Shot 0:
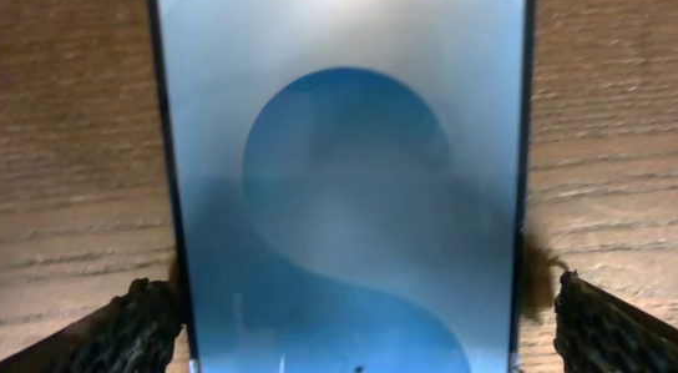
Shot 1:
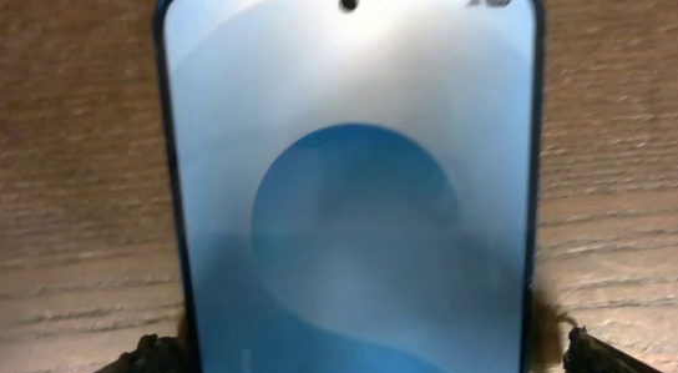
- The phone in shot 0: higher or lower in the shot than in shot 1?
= higher
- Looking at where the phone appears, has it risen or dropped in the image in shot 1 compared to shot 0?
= dropped
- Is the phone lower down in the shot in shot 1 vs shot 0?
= yes
